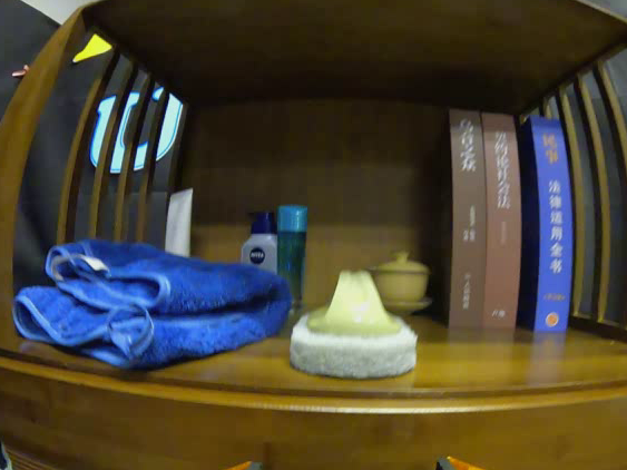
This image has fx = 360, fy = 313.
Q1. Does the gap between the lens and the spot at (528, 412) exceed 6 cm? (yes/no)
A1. Yes.

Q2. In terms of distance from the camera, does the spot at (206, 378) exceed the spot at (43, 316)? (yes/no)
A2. No.

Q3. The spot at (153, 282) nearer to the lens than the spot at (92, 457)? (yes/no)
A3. No.

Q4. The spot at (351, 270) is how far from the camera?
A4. 50.1 cm.

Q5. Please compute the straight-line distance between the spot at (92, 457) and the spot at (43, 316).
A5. 11.9 cm.

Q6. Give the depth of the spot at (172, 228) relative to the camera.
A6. 44.8 cm.

